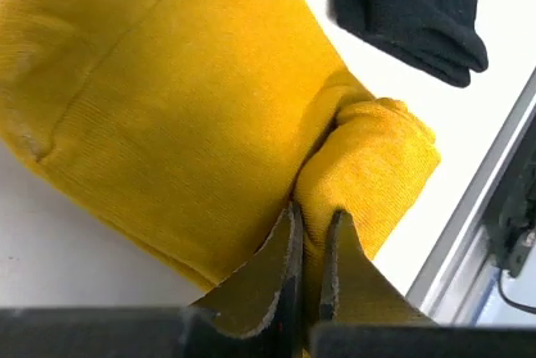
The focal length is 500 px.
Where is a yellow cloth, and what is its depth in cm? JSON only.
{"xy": [162, 75], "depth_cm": 11.4}
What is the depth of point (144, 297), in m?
0.131
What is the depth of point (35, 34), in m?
0.093
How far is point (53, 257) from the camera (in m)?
0.112
